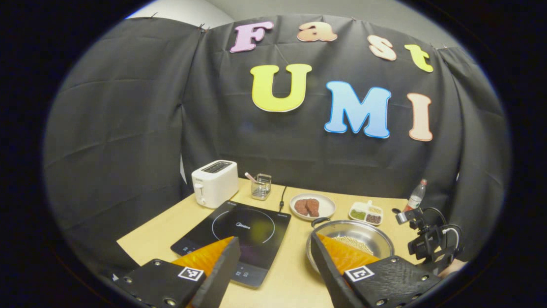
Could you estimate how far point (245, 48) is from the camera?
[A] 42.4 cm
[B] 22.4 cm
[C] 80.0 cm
[C] 80.0 cm
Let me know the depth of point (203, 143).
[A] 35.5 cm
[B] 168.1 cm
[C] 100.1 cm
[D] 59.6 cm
[C] 100.1 cm
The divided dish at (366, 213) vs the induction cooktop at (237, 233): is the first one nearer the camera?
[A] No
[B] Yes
[A] No
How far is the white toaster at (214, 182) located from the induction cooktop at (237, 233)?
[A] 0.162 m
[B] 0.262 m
[B] 0.262 m
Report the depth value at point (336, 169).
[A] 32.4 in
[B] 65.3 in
[A] 32.4 in
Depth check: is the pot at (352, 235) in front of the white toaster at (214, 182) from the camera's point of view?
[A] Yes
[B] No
[A] Yes
